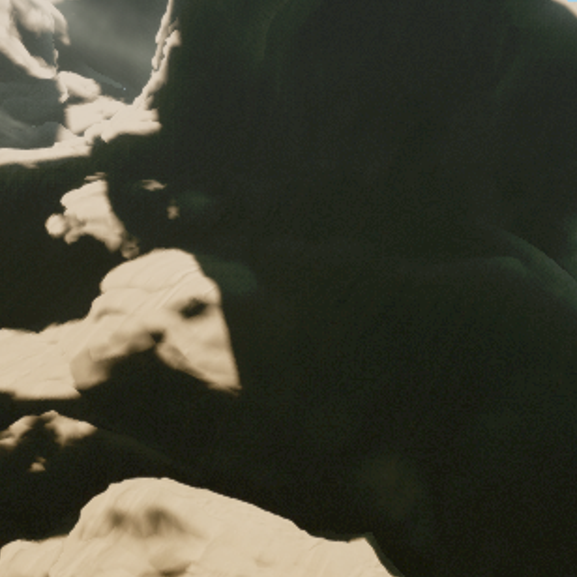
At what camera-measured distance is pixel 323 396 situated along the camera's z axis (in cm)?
3317

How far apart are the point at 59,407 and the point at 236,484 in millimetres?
9342

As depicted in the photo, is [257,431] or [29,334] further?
[29,334]

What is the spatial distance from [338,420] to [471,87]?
72.7 feet

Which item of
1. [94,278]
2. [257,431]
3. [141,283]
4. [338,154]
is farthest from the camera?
[338,154]

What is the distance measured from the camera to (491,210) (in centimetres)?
4103

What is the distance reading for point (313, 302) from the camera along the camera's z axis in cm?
3565

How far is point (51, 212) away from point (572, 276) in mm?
35229

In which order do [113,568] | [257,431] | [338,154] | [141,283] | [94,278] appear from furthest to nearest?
[338,154], [94,278], [141,283], [257,431], [113,568]

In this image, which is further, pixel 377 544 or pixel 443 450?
pixel 443 450

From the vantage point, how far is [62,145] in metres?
44.6

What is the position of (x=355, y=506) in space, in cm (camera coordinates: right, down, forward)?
(356, 1097, 3055)

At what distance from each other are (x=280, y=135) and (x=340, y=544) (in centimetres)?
2697

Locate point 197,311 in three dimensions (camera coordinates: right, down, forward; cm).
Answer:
(-451, 115, 3284)

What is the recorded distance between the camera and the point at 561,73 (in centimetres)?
3952

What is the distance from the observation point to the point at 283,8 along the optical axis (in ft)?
117

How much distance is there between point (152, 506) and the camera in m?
23.2

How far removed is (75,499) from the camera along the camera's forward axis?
102ft

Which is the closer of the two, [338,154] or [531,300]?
[531,300]

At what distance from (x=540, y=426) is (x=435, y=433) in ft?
19.5

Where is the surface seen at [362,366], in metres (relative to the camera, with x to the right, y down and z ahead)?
(4.48, 4.43, 34.60)

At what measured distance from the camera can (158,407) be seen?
31760 millimetres

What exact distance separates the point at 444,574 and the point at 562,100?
3191 centimetres
